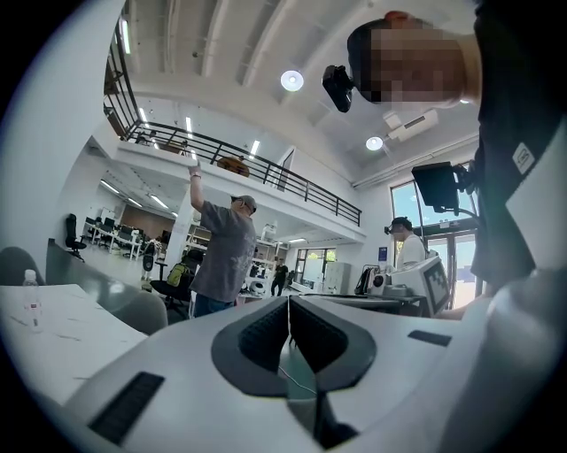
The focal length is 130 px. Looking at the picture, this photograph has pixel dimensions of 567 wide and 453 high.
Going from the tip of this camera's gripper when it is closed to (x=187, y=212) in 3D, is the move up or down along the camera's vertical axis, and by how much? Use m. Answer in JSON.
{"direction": "up", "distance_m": 0.358}

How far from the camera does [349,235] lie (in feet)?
13.31

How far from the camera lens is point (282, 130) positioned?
3.66 metres

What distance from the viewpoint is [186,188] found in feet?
8.74

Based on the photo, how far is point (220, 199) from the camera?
9.594ft

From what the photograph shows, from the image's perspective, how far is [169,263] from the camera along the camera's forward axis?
72.30 inches

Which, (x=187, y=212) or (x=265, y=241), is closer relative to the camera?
(x=187, y=212)

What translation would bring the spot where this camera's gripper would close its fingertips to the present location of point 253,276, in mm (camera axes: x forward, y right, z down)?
(2762, -740, 1026)

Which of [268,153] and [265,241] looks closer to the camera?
[265,241]

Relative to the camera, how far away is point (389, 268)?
298.0cm

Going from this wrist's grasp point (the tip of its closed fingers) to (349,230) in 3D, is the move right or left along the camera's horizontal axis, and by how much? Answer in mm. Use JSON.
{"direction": "right", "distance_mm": 2042}

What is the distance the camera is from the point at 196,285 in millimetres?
815

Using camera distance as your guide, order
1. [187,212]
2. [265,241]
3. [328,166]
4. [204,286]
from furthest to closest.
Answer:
[328,166], [265,241], [187,212], [204,286]

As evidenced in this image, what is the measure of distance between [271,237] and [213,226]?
2.20 m

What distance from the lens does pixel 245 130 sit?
159.03 inches

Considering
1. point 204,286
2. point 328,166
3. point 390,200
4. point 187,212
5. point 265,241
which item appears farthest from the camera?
point 328,166

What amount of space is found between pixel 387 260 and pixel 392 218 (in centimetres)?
130.7

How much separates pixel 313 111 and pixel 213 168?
11.964ft

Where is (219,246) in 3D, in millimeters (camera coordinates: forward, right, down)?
(910, -489, 128)

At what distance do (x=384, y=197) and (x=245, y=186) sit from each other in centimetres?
432.8

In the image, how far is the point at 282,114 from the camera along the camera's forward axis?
3551mm

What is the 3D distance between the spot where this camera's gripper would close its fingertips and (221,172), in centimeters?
294.8

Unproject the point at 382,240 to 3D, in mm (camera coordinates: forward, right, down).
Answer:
(3608, 2978, 350)

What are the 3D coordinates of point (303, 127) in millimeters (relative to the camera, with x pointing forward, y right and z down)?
(3856, 582, -3436)

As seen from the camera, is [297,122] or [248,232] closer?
[248,232]

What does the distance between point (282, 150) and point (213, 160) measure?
295.6 centimetres

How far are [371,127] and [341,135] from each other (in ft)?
3.38
